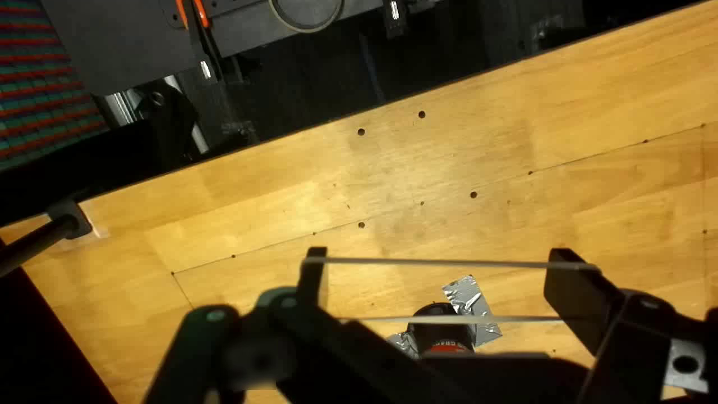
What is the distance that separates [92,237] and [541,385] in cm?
68.5

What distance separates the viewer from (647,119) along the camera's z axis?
506 millimetres

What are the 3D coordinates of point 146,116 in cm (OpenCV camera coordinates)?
(-67.7, -27.7, 129.8)

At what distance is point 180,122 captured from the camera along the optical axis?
1.37 metres

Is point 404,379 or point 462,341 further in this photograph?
point 462,341

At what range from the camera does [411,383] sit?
77 millimetres

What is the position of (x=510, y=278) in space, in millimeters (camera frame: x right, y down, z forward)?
(223, 110, 615)

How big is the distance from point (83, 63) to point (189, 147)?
887 millimetres

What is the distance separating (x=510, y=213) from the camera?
1.880ft

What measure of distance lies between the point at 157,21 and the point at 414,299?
0.52 m

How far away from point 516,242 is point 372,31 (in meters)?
0.89

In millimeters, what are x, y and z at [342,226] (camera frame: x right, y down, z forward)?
(-27, 32, 589)

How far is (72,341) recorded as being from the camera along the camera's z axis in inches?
27.48

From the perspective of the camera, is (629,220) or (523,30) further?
(523,30)

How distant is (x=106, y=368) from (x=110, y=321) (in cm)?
11.0

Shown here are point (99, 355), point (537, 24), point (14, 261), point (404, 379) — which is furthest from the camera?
point (537, 24)

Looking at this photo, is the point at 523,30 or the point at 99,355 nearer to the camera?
the point at 99,355

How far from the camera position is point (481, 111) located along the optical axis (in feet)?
1.68

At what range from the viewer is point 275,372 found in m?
0.12

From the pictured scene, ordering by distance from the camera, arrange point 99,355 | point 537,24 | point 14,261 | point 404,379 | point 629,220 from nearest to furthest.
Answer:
1. point 404,379
2. point 14,261
3. point 629,220
4. point 99,355
5. point 537,24

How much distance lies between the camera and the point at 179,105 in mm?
1366

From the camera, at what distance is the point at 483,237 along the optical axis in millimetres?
590

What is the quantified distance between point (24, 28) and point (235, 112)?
1.868 ft
